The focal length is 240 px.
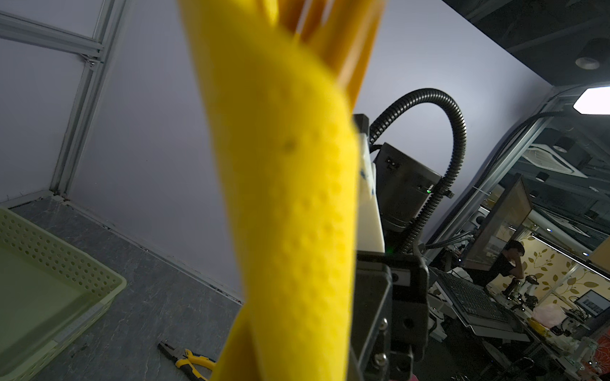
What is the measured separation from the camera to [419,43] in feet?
1.95

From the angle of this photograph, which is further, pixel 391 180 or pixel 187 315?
pixel 187 315

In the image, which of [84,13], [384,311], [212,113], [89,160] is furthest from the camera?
[89,160]

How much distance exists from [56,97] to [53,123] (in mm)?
67

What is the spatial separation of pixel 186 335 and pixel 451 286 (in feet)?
2.32

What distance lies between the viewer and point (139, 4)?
58.6cm

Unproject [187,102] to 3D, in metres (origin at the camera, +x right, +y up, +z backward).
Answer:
(-0.313, 0.221, -0.641)

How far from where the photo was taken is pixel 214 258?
2.466 ft

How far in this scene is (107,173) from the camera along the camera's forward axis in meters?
0.69

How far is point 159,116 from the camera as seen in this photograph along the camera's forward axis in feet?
2.14

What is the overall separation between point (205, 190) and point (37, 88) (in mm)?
406

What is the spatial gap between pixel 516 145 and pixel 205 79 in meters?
0.81

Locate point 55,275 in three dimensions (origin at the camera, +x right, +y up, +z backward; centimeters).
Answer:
(-52.0, -16.5, -50.6)

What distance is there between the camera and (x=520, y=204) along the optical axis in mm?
617

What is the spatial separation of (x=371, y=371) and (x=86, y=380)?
1.786ft

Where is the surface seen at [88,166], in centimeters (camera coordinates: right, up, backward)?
(-62.0, 6.4, -69.2)

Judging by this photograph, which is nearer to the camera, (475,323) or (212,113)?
(212,113)

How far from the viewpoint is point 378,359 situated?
134mm

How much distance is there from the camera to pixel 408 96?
136mm

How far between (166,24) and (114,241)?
0.55 m

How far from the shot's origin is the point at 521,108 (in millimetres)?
627

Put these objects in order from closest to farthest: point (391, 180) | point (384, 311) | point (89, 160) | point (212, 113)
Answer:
1. point (212, 113)
2. point (384, 311)
3. point (391, 180)
4. point (89, 160)

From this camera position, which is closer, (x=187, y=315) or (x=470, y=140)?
(x=187, y=315)
